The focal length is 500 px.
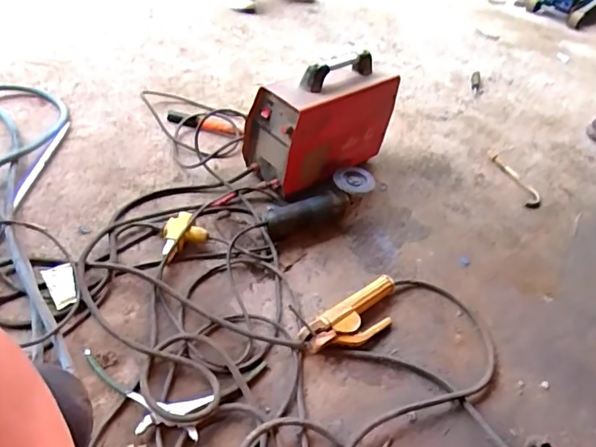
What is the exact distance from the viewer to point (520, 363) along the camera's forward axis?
0.97m

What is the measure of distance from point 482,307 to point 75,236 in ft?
2.78

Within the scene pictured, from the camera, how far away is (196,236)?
102.6 cm

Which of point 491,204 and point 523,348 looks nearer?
point 523,348

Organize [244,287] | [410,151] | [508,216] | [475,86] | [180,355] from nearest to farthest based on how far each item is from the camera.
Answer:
[180,355] → [244,287] → [508,216] → [410,151] → [475,86]

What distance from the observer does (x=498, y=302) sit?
106.9 centimetres

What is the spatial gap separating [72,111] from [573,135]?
58.02 inches

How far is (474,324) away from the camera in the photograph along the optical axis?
3.337 feet

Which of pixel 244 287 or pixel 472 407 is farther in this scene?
pixel 244 287

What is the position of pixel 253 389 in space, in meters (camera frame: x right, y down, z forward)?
(-0.076, 0.283, 0.847)

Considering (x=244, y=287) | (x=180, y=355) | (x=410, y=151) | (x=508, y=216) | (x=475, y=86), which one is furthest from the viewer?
(x=475, y=86)

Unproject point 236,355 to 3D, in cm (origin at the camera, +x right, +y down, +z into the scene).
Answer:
(-11.2, 24.0, 90.1)

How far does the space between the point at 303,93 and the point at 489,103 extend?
0.84 metres

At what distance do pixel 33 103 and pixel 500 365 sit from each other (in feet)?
4.19

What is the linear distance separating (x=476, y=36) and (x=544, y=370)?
145.3 centimetres

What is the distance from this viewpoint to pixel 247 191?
1163 mm

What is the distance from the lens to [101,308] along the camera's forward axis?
904 millimetres

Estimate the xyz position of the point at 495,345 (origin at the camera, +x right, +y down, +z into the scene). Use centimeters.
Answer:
(38.0, 23.6, 99.3)

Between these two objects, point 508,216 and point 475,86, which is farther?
point 475,86

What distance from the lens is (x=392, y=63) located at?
176.8 cm

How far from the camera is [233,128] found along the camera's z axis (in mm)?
1339

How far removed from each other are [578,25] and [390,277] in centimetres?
179.7

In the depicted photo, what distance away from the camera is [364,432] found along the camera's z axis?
80.7 centimetres
